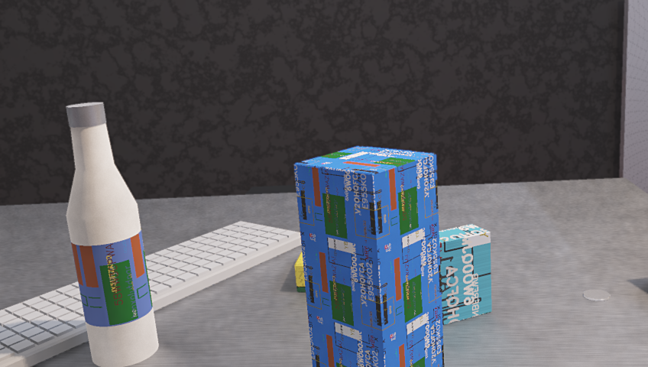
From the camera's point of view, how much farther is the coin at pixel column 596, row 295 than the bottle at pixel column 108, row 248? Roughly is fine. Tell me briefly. About 3 inches.
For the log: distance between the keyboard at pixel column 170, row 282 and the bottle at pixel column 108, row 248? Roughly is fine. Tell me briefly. Estimated: 7 inches.
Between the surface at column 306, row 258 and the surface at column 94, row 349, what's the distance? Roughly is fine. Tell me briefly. The distance is about 10 inches.
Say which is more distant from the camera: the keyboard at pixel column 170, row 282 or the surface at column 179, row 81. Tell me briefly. The surface at column 179, row 81 is more distant.
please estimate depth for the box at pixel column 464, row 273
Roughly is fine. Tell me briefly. It's 24 inches away.
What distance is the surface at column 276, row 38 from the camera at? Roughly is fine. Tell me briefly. Around 113 inches.
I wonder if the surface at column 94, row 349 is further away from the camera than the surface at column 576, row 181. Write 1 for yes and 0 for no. 0
